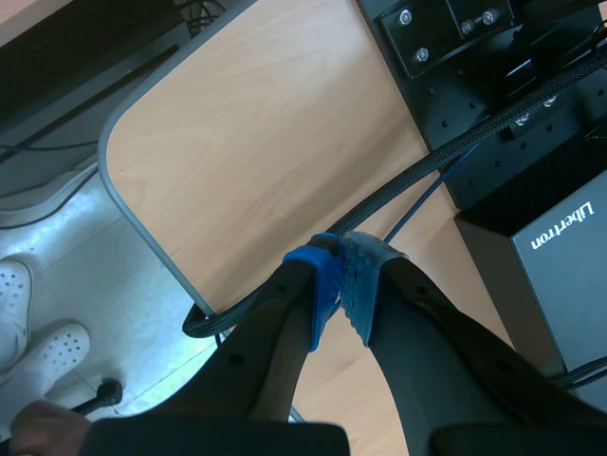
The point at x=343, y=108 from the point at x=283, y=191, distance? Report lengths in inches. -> 3 in or so.
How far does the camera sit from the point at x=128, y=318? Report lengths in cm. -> The camera is 107 cm from the point at x=128, y=318.
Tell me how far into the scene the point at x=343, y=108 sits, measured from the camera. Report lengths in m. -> 0.31 m, roughly.
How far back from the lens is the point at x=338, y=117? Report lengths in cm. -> Estimated at 31 cm.
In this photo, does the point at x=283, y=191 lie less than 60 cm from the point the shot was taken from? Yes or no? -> yes
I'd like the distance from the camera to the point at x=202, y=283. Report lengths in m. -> Looks like 0.32 m.
